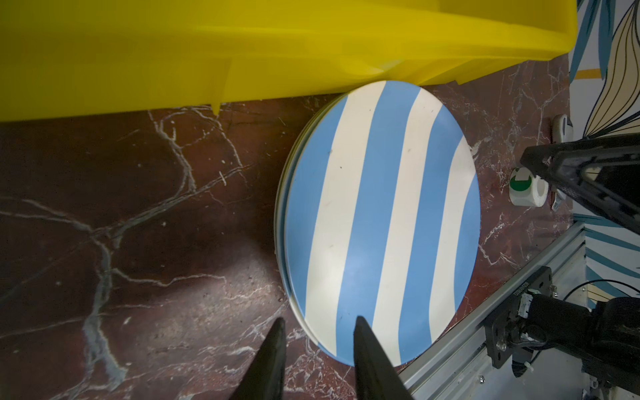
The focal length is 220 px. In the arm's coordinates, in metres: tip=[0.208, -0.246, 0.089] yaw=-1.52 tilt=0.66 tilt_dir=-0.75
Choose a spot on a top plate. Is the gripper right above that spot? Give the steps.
Top plate: pixel (377, 215)
Going straight down, the gripper lands at: (264, 272)
Offset right in the image ≈ 0.077 m
Offset up in the image ≈ 0.037 m
Image right, in the arm's axes = (cos(yaw), sin(yaw)) = (cos(-1.52), sin(-1.52)) = (0.051, -0.999)
Image up, in the arm's axes = (-sin(yaw), cos(yaw)) = (0.999, 0.051)
Move = offset right * image right + offset up * image up = 0.077 * (0.051, -0.999) + 0.037 * (0.999, 0.051) = (0.041, -0.075) m
Goal = tip + move = (0.208, -0.246) + (0.041, -0.075) = (0.249, -0.321) m
Length of the move = sqrt(0.041^2 + (-0.075)^2) = 0.085 m
Lined up (within 0.02 m)? 0.085 >= 0.02, so no
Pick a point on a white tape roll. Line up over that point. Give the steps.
White tape roll: pixel (528, 186)
Going straight down, the gripper lands at: (264, 272)
Offset right in the image ≈ 0.361 m
Offset up in the image ≈ 0.060 m
Image right, in the arm's axes = (cos(yaw), sin(yaw)) = (cos(-1.52), sin(-1.52)) = (0.051, -0.999)
Image up, in the arm's axes = (-sin(yaw), cos(yaw)) = (0.999, 0.051)
Move = offset right * image right + offset up * image up = 0.361 * (0.051, -0.999) + 0.060 * (0.999, 0.051) = (0.078, -0.358) m
Goal = tip + move = (0.208, -0.246) + (0.078, -0.358) = (0.286, -0.604) m
Length of the move = sqrt(0.078^2 + (-0.358)^2) = 0.366 m
Lined up before moving (within 0.02 m)? 0.366 >= 0.02, so no
